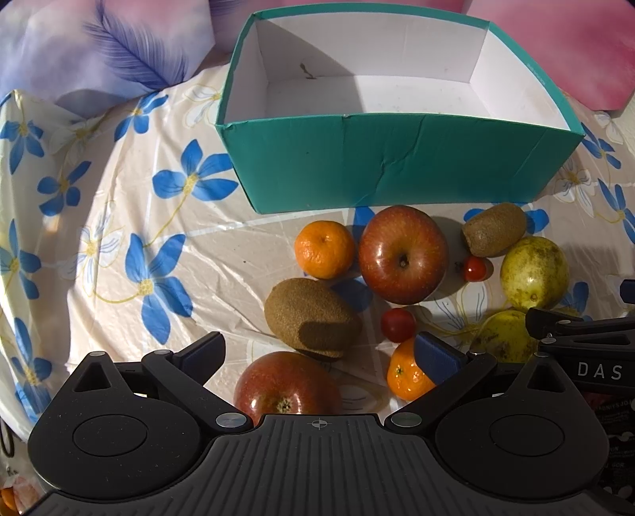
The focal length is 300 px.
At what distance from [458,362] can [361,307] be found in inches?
5.12

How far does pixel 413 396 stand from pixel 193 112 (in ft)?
1.256

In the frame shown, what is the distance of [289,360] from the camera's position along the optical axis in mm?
169

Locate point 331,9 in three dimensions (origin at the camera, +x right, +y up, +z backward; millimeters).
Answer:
(15, 273, -234)

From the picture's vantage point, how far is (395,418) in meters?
0.062

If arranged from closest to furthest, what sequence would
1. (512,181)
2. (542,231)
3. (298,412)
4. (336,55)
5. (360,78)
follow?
(298,412) → (512,181) → (542,231) → (336,55) → (360,78)

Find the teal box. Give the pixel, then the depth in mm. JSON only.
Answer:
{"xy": [397, 166], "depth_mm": 199}

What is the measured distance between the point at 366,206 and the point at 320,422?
0.703ft

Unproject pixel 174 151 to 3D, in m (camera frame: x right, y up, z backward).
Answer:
(-0.164, 0.127, -0.296)

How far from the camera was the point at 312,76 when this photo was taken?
324 millimetres

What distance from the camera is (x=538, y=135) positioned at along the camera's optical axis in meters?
0.151

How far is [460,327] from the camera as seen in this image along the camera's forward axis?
0.213 meters

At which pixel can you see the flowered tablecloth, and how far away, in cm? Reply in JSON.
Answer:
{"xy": [120, 246], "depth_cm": 25.8}

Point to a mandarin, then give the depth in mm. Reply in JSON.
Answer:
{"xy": [323, 249], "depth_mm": 208}

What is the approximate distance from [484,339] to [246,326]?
173 millimetres

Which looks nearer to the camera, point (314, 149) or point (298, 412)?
point (298, 412)

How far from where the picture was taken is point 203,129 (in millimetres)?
306

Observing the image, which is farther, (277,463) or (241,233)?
(241,233)

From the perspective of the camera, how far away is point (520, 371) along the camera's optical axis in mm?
74

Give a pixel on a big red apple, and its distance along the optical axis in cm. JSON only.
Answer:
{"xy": [403, 253], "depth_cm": 18.6}

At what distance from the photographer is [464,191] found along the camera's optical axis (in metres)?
0.227
